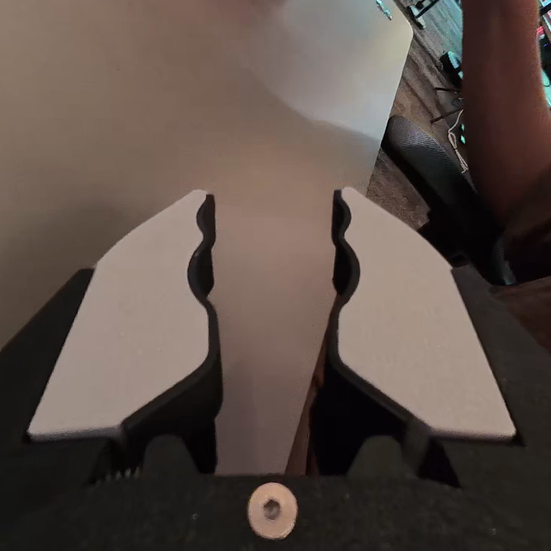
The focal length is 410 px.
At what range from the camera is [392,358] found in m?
0.07

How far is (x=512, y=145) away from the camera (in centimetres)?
38.2

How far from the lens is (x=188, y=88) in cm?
23.3

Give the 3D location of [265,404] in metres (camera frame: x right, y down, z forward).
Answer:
(-0.004, 0.057, 0.201)

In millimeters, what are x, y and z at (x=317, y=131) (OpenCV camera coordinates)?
(34, -117, 314)

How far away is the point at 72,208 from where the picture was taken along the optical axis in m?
0.17

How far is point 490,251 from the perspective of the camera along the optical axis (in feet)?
1.53

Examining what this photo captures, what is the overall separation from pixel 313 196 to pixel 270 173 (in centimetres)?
3.8

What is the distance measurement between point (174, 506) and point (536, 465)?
0.05 metres

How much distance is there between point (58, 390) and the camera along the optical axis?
7.0 cm

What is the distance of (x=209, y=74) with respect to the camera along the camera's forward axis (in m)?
0.25

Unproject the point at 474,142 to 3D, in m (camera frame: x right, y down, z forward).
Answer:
(0.205, -0.140, 0.405)

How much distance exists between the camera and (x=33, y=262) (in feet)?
0.50

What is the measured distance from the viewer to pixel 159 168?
0.20 m
